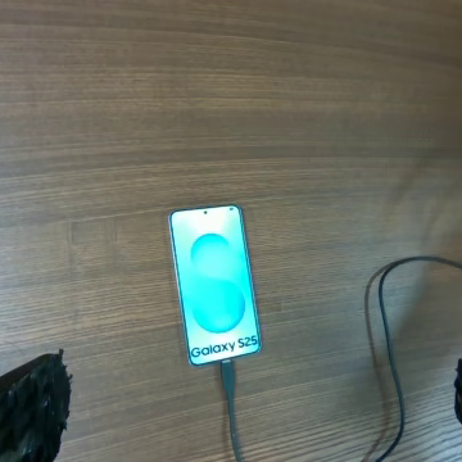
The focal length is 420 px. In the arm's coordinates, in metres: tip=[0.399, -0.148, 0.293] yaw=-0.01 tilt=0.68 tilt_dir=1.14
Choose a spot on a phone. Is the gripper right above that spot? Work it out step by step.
Phone: at (211, 256)
Going straight down, the gripper lands at: (161, 317)
Error right in the picture ≈ 0.042 m
Error up in the picture ≈ 0.058 m
Picture right, in the arm's axes = (cos(yaw), sin(yaw)) = (cos(-0.01), sin(-0.01)) = (1.000, -0.010)
Picture up, in the arm's axes = (-sin(yaw), cos(yaw)) = (0.010, 1.000)
Move = error right × picture right + error up × picture up = 0.042 × (1.000, -0.010) + 0.058 × (0.010, 1.000) = (0.043, 0.058) m
New position = tip + move = (0.399, -0.148) + (0.043, 0.058) = (0.442, -0.090) m
Length of the move = √(0.043² + 0.058²) = 0.072 m
Lined up (within 0.02 m)? 0.072 ≥ 0.02, so no
